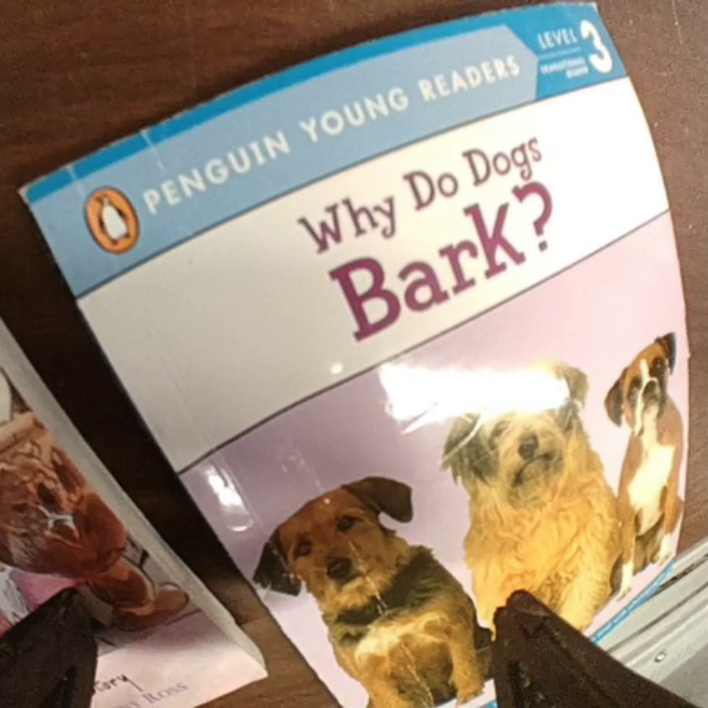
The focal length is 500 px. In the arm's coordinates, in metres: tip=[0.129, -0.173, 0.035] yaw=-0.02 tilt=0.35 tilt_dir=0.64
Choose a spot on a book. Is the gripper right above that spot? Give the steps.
Book: at (375, 283)
Spot straight below the gripper: (268, 568)
Offset right in the picture ≈ 0.023 m
Offset up in the picture ≈ 0.067 m
Picture right, in the arm's axes = (cos(yaw), sin(yaw)) = (cos(-0.02), sin(-0.02)) = (1.000, -0.020)
Picture up, in the arm's axes = (-sin(yaw), cos(yaw)) = (0.020, 1.000)
Move = offset right * picture right + offset up * picture up = 0.023 * (1.000, -0.020) + 0.067 * (0.020, 1.000) = (0.024, 0.067) m
Target = tip + move = (0.129, -0.173) + (0.024, 0.067) = (0.153, -0.106) m
Distance to move = sqrt(0.024^2 + 0.067^2) = 0.071 m
Lined up (within 0.02 m)? 0.071 >= 0.02, so no
